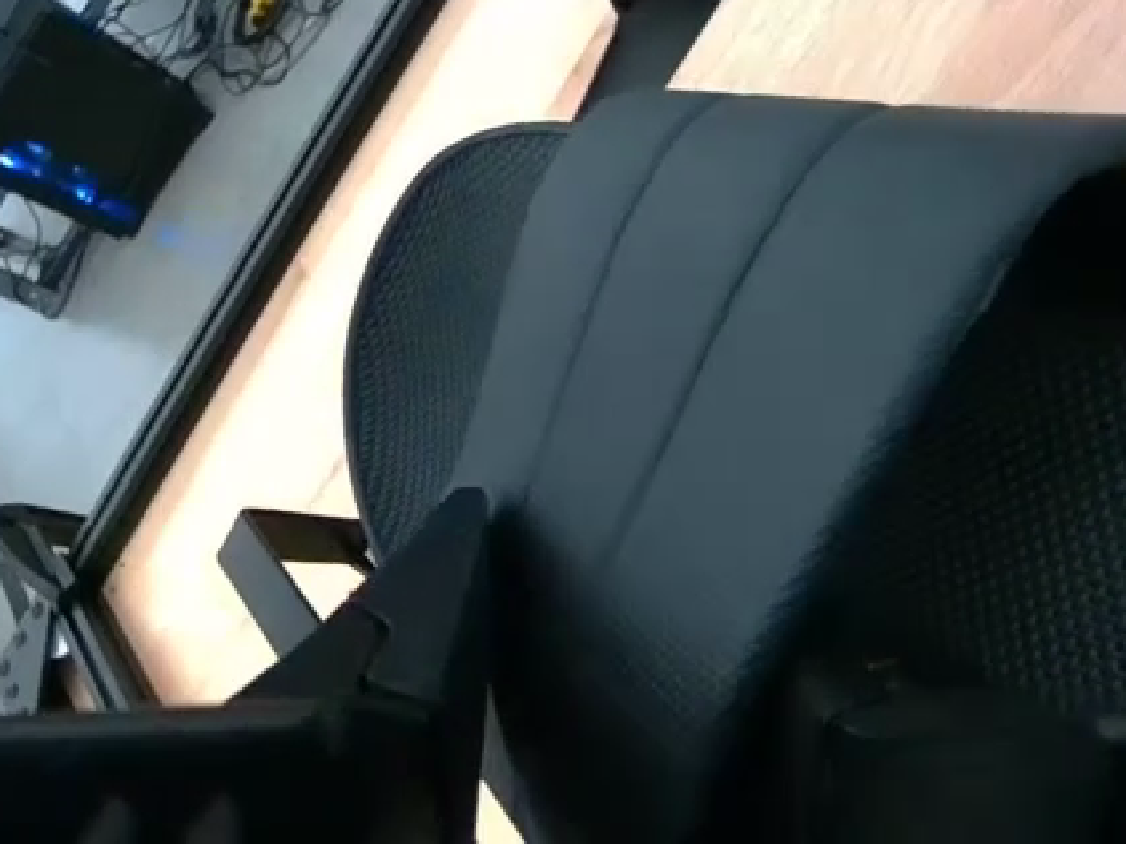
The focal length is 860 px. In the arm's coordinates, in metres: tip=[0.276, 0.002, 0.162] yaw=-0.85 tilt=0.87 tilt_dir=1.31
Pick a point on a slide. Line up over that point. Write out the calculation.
Slide: pixel (799, 342)
Spot straight below the gripper: (568, 523)
Error right in the picture ≈ 0.035 m
Error up in the picture ≈ 0.010 m
Picture right, in the arm's axes = (cos(yaw), sin(yaw)) = (cos(-0.85), sin(-0.85)) = (0.660, -0.751)
Picture up, in the arm's axes = (-sin(yaw), cos(yaw)) = (0.751, 0.660)
Move = error right × picture right + error up × picture up = 0.035 × (0.660, -0.751) + 0.010 × (0.751, 0.660) = (0.031, -0.020) m
Target = tip + move = (0.276, 0.002) + (0.031, -0.020) = (0.307, -0.018) m
Distance to move = √(0.031² + (-0.020)²) = 0.037 m
Lined up before the move (within 0.02 m)? 0.037 ≥ 0.02, so no
